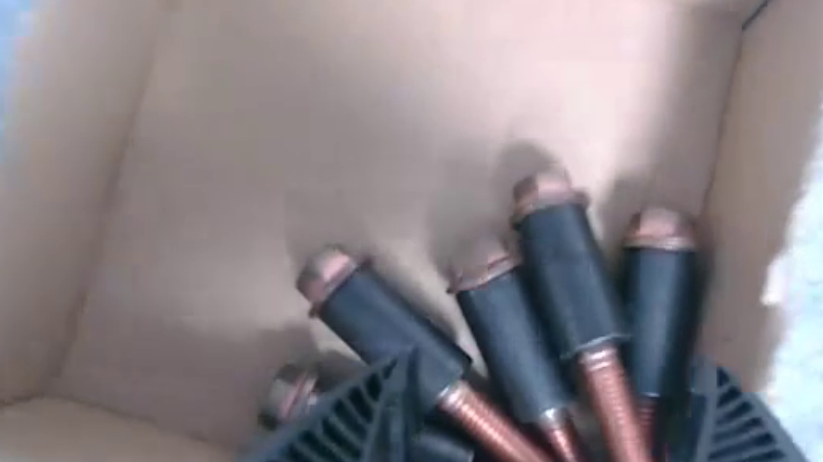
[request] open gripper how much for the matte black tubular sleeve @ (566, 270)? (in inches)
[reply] Somewhere near 0.7 in.
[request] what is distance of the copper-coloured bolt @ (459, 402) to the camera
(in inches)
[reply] 6.6 in.
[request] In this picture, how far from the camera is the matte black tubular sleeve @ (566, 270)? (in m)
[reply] Estimated at 0.166 m.
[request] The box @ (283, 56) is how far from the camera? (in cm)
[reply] Close to 18.9 cm.
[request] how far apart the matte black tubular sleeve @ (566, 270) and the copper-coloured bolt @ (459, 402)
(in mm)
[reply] 39 mm
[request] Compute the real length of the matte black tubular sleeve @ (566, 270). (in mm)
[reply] Maybe 35 mm.
